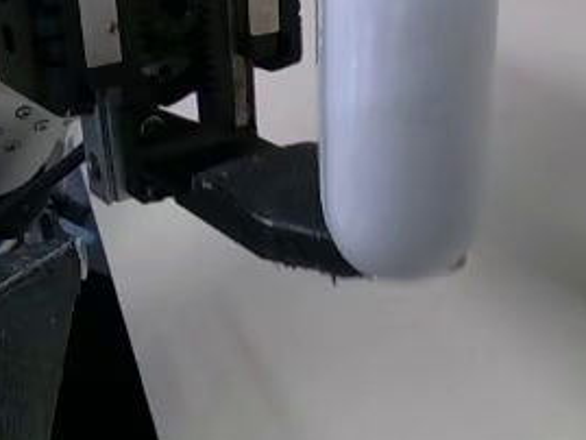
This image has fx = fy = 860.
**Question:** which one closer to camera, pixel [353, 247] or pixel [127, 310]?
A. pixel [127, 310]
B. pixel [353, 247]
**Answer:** B. pixel [353, 247]

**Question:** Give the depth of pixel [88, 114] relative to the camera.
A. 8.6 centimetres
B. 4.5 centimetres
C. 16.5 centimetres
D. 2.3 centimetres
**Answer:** C. 16.5 centimetres

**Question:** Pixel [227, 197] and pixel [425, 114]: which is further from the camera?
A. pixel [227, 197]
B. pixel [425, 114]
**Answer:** A. pixel [227, 197]

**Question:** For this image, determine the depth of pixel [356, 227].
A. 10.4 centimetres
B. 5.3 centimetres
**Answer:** A. 10.4 centimetres

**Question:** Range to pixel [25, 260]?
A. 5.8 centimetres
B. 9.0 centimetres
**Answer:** B. 9.0 centimetres

